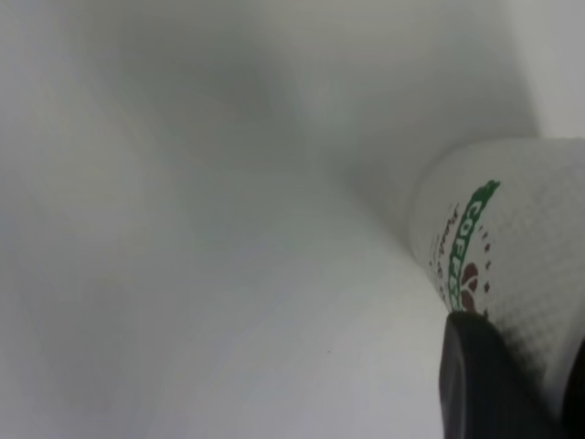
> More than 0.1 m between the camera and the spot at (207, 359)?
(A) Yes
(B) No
A
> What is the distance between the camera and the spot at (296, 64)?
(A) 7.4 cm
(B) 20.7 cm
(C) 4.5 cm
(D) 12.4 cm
B
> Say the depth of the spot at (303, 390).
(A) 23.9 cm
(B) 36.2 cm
A
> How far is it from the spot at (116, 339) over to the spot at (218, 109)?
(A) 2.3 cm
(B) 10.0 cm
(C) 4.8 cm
B
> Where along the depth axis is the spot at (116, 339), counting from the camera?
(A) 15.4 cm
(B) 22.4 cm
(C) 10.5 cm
B
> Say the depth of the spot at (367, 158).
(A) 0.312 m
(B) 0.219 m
B
